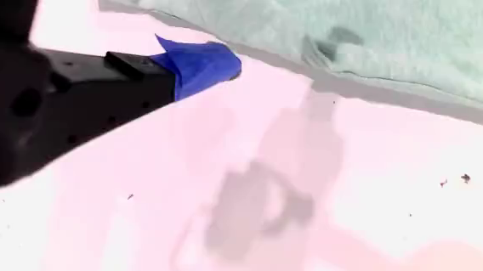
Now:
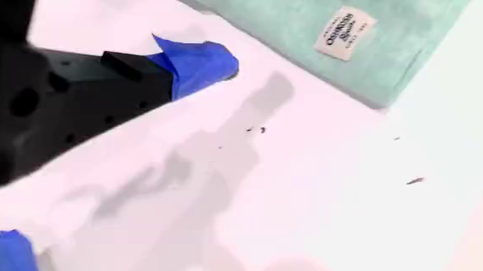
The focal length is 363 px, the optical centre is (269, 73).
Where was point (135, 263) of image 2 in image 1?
out of view
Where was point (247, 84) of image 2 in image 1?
[401, 128]
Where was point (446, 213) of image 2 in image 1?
out of view
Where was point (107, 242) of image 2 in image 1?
out of view
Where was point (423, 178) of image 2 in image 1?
out of view
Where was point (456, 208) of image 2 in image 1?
out of view
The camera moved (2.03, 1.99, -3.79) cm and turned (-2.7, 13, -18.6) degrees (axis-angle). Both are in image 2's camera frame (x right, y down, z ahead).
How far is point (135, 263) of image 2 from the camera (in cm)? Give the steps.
Same point in image 1: out of view, so can't triangulate
Depth: about 17.6 cm
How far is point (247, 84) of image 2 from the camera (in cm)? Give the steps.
Same point in image 1: (401, 128)
Lens distortion: too large to triangulate
Depth: about 18.5 cm
